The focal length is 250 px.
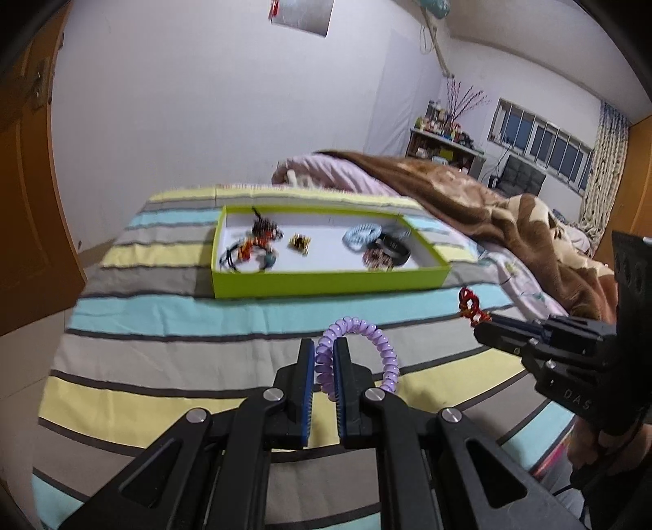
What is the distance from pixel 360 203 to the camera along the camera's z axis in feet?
1.580

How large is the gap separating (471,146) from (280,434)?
254.4cm

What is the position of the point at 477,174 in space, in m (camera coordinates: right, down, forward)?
(1.595, -1.077, 2.031)

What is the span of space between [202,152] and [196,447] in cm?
136.5

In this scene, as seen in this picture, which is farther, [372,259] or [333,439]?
[372,259]

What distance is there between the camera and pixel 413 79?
1.635 m

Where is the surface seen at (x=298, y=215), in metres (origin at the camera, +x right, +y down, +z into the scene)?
(-0.033, -0.094, 0.357)

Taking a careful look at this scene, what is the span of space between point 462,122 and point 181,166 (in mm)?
2620

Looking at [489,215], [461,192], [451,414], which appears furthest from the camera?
[461,192]

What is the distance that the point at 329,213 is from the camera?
36.9cm

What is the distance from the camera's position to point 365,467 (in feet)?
0.439

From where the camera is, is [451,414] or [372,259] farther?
[372,259]

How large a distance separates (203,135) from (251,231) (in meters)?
1.071

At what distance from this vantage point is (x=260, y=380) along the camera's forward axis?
177 millimetres

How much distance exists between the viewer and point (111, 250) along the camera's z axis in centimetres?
25.1

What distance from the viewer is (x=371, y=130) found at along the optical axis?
174.7 cm

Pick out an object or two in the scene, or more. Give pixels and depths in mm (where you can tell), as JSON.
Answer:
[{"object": "brown blanket", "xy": [488, 204]}, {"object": "green tray", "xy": [326, 281], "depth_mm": 246}, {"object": "purple spiral hair tie", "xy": [372, 335]}, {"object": "shelf", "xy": [439, 143], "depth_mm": 2088}]

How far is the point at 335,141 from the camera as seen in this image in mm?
1604
